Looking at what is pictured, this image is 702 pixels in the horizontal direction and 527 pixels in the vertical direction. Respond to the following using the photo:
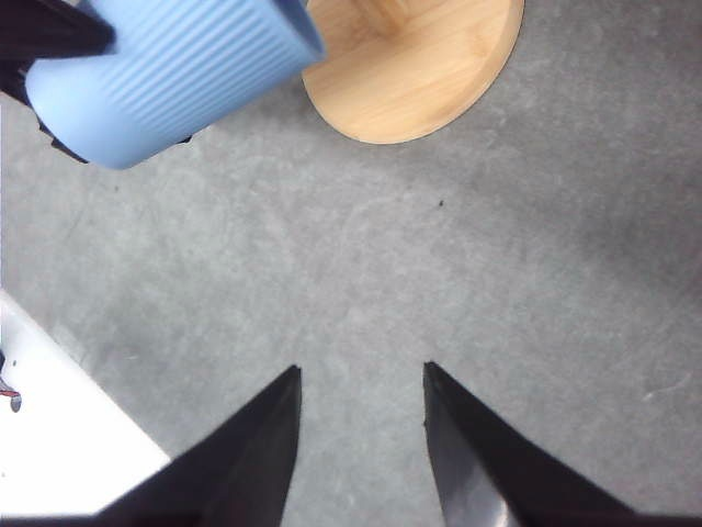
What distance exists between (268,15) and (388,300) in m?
0.184

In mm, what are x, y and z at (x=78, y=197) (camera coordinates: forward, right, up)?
(463, -262, 60)

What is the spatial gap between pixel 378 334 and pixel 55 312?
13.03 inches

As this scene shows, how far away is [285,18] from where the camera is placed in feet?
0.528

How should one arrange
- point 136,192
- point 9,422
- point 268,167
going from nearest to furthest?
point 268,167
point 136,192
point 9,422

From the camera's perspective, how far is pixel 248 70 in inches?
6.81

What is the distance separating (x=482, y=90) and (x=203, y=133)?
0.223 meters

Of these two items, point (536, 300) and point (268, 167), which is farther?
point (268, 167)

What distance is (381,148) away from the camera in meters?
0.319

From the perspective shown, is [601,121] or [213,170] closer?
[601,121]

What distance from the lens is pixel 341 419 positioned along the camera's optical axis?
0.310 meters

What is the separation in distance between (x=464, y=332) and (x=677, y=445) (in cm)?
11.0

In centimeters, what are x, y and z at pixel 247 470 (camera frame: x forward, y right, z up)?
(8.1, -1.8, -3.4)

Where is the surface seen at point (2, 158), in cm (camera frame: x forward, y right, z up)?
(53.4, -38.5, 11.1)

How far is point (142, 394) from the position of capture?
395mm

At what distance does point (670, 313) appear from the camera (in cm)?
23.6

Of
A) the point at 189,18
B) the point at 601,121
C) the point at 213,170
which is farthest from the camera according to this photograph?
the point at 213,170

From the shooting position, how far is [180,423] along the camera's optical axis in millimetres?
372

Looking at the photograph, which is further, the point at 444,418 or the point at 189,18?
the point at 189,18

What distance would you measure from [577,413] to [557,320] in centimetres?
4.7

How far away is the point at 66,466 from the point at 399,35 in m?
0.437

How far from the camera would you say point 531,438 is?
0.258m

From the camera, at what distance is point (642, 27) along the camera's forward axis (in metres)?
0.254
